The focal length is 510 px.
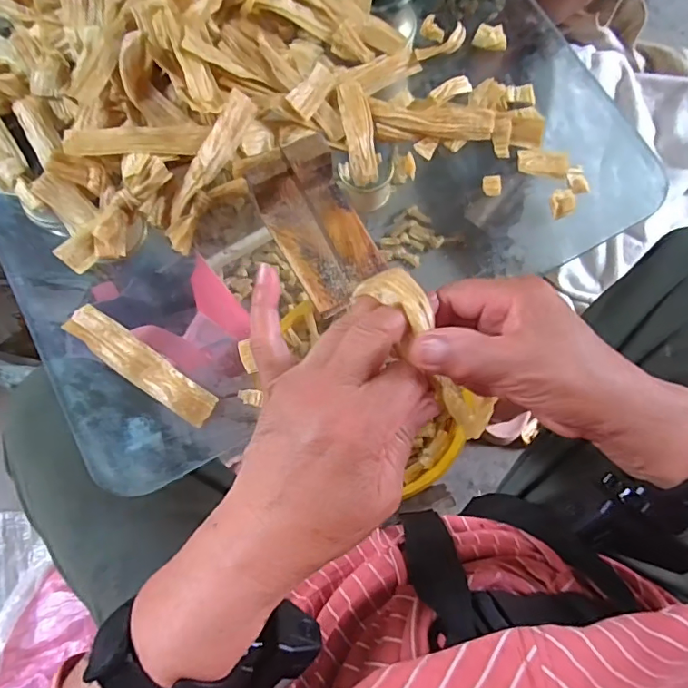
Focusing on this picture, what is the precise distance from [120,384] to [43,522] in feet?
0.427

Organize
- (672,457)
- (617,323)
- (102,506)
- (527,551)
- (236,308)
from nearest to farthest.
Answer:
(672,457)
(527,551)
(102,506)
(617,323)
(236,308)

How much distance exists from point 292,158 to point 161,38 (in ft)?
0.437

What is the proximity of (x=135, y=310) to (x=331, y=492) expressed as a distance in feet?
1.500

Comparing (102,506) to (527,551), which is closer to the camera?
(527,551)

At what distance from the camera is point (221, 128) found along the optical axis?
1.244 feet

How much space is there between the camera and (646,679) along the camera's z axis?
22.0 centimetres

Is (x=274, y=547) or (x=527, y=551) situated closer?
(x=274, y=547)

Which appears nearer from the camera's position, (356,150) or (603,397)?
(603,397)

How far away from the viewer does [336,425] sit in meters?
0.216

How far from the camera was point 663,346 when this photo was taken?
385mm

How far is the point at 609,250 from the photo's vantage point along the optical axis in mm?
784

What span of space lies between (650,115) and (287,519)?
0.883 metres

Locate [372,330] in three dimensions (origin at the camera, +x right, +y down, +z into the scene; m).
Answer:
(0.013, -0.006, 0.238)

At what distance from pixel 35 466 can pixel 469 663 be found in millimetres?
334

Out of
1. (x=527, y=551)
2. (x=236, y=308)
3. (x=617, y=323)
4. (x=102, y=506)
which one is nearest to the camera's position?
(x=527, y=551)

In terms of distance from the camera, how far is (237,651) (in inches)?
8.72

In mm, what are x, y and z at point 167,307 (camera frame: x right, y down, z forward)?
(-211, -44, 608)

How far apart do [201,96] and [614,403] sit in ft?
1.119

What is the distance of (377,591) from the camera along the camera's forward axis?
1.043 feet

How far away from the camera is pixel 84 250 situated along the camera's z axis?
0.387 m

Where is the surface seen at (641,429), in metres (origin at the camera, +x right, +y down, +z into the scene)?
(0.139, 0.040, 0.237)

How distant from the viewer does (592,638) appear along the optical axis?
235 millimetres
